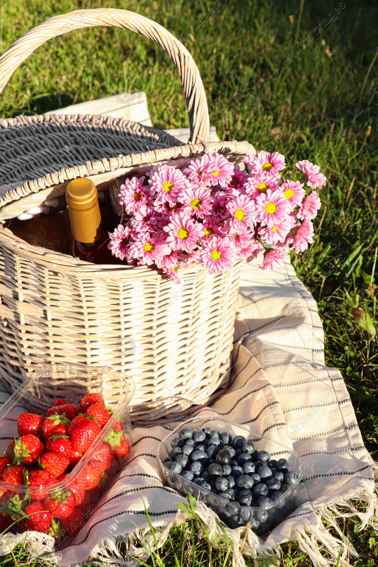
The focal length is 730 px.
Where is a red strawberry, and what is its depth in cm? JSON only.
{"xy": [83, 433], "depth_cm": 86.6}
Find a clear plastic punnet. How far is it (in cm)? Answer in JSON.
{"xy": [227, 503], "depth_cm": 83.7}
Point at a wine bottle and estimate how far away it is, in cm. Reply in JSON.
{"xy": [86, 223], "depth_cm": 81.7}
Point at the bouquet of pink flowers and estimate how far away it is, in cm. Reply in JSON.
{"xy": [216, 214], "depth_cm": 81.2}
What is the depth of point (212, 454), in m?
0.898
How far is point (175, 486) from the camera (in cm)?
88.6
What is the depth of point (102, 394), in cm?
94.4
